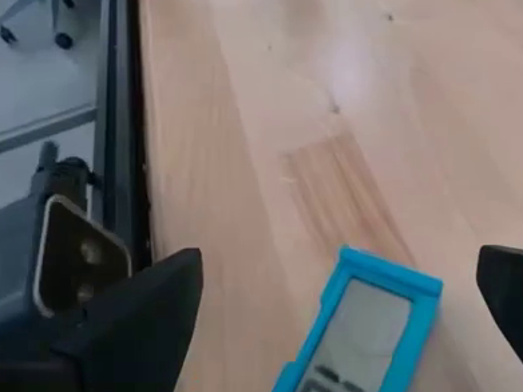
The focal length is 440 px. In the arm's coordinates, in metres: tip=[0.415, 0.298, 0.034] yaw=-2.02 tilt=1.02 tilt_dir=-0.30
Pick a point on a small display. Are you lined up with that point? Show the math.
Small display: at (353, 361)
Where the gripper would land if it went straight down: (363, 318)
Gap right in the image ≈ -0.004 m
Gap up in the image ≈ -0.013 m
Image right, in the arm's axes = (cos(yaw), sin(yaw)) = (cos(-2.02), sin(-2.02)) = (-0.434, -0.901)
Image up, in the arm's axes = (-sin(yaw), cos(yaw)) = (0.901, -0.434)
Move = gap right × image right + gap up × image up = -0.004 × (-0.434, -0.901) + (-0.013) × (0.901, -0.434) = (-0.010, 0.009) m
New position = tip + move = (0.415, 0.298) + (-0.010, 0.009) = (0.405, 0.307) m
Distance to move = √((-0.010)² + 0.009²) = 0.013 m
Lined up (within 0.02 m)? 0.013 < 0.02, so yes
